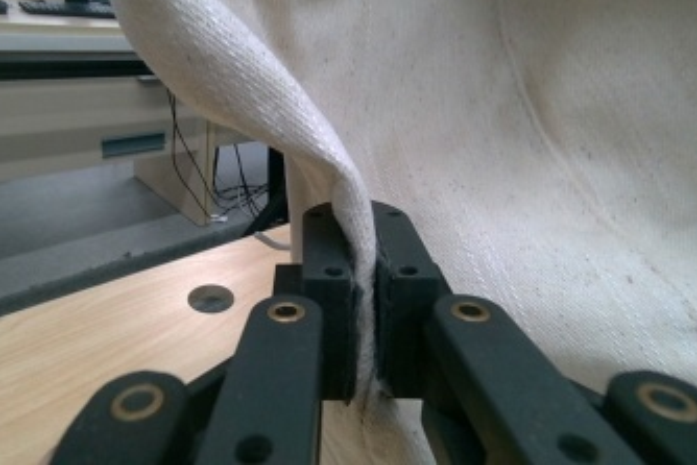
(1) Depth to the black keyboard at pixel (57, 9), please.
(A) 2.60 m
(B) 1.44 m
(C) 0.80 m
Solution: (B) 1.44 m
